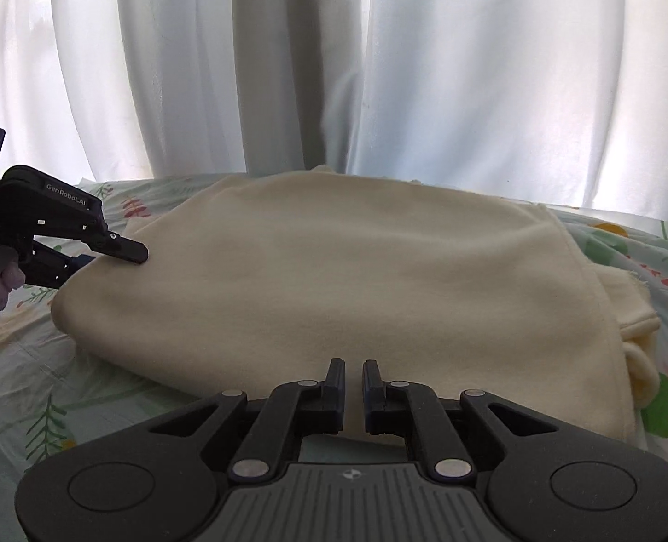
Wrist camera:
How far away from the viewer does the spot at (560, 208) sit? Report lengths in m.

0.359

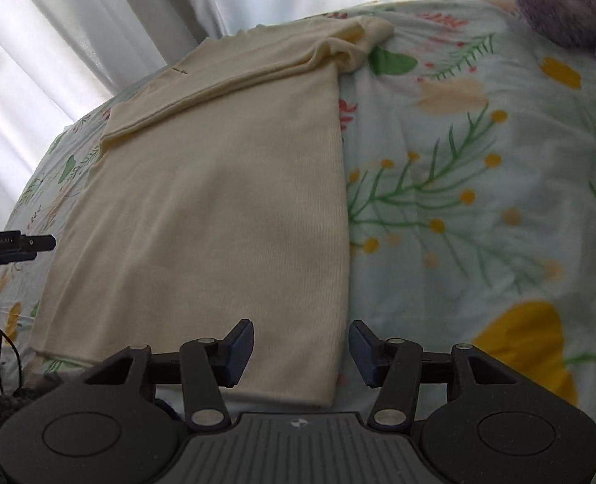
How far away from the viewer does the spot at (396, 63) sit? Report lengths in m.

0.273

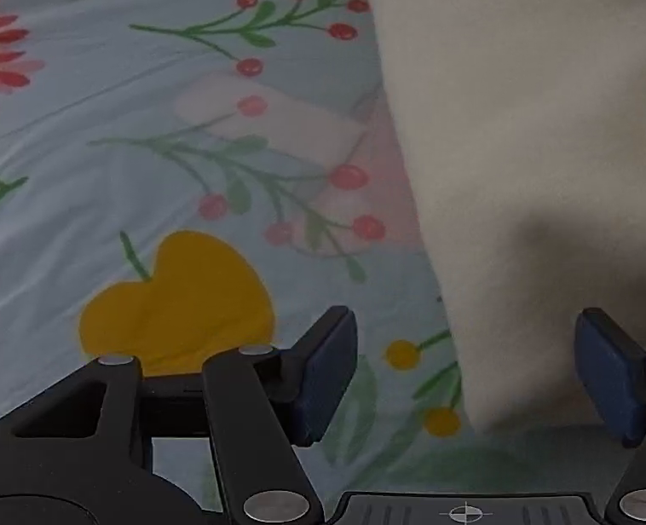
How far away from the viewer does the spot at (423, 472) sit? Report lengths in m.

0.178

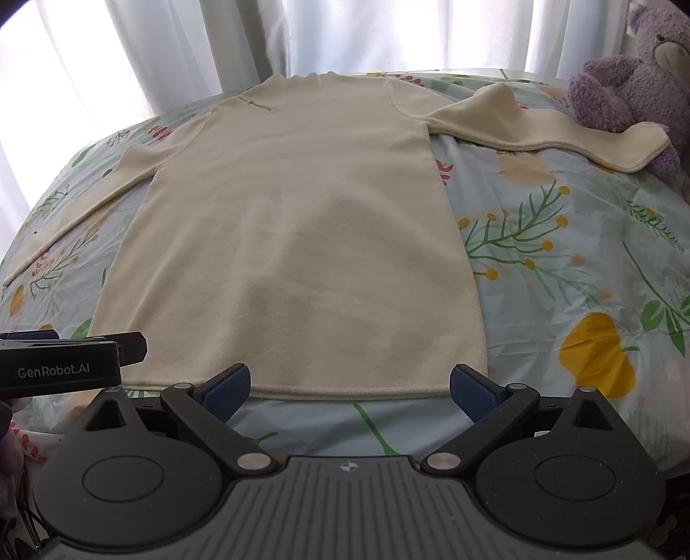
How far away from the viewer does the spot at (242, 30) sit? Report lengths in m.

0.449

